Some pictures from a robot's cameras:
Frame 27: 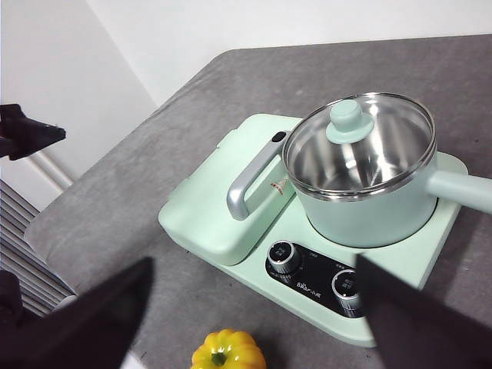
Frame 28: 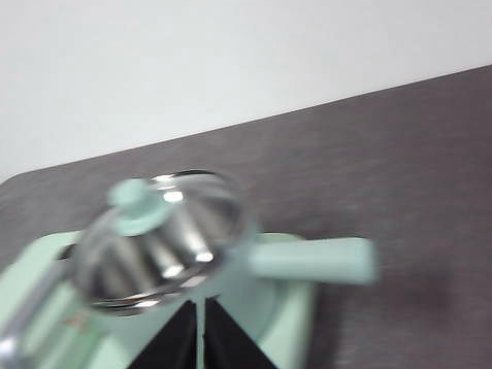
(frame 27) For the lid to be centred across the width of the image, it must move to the left.
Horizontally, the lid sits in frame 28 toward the left.
